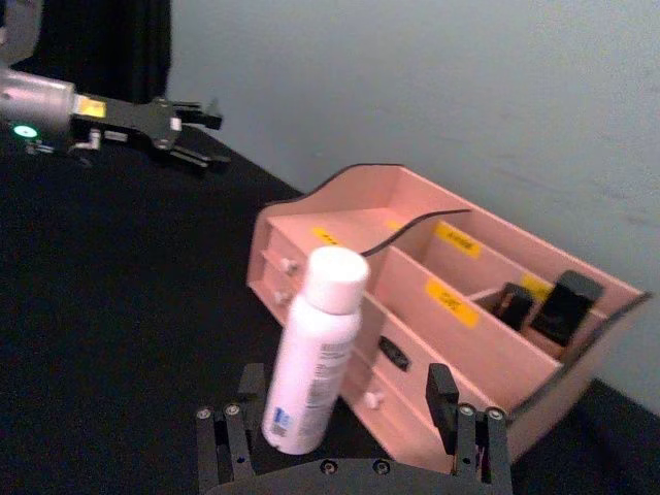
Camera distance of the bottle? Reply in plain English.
It's 22.6 cm away.

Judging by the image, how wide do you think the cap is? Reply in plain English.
That'd be about 3.2 cm.

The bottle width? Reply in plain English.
Maybe 4.1 cm.

